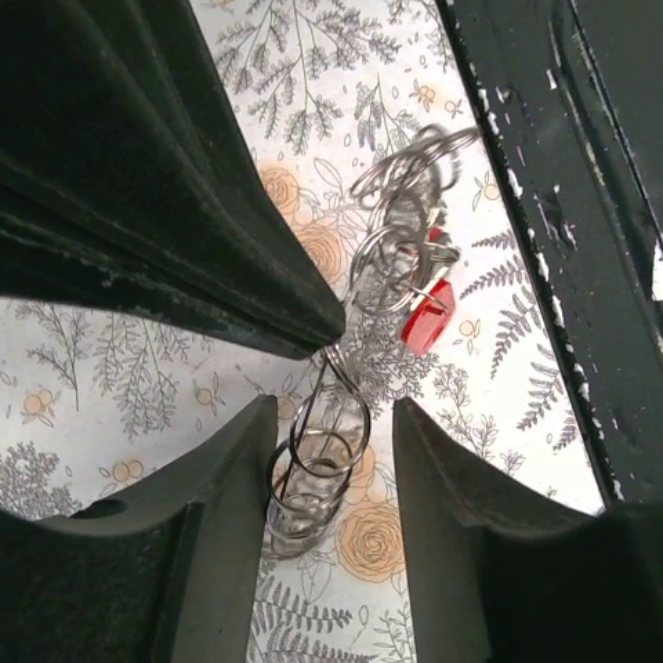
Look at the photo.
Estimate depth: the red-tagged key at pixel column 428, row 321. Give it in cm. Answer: 27.5
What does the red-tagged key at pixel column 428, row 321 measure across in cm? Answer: 1.8
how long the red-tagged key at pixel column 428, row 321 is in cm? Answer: 3.6
